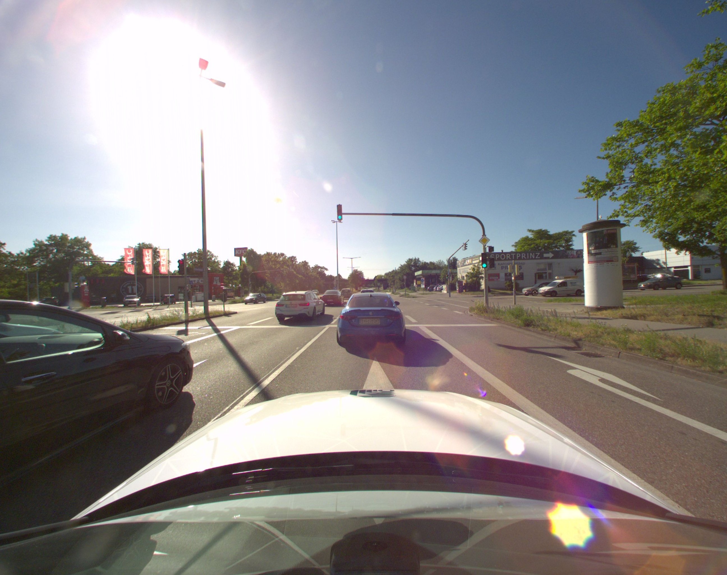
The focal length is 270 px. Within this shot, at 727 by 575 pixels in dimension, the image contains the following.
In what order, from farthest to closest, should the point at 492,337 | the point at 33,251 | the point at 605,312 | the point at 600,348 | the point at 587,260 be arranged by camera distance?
the point at 33,251, the point at 587,260, the point at 605,312, the point at 492,337, the point at 600,348

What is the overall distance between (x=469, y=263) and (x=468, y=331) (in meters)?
46.5

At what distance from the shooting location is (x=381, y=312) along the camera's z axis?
6564 millimetres

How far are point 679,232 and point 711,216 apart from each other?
18117 millimetres

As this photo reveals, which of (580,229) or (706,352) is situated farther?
(580,229)

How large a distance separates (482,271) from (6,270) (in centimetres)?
9979

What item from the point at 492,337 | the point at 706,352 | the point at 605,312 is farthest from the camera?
the point at 605,312

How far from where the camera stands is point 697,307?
9026 millimetres

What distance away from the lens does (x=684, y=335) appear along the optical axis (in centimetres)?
626

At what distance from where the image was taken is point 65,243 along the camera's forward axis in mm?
65354

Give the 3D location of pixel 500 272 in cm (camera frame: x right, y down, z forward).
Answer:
(2185, -226, 4512)

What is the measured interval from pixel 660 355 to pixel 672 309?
6686 mm

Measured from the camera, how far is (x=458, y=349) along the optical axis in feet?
22.0

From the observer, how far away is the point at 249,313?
18992 millimetres

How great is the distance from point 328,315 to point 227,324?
5073mm

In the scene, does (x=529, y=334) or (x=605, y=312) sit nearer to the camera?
(x=529, y=334)

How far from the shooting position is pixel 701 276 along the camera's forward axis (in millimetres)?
47051

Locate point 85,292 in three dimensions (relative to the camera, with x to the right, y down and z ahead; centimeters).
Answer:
(-4401, 95, 4234)

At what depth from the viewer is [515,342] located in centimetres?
762

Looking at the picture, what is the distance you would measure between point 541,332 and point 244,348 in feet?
29.3

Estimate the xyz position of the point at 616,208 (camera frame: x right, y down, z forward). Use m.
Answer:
(15.45, -4.73, 16.92)

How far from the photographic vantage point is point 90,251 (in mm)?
68153

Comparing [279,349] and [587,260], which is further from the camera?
[587,260]
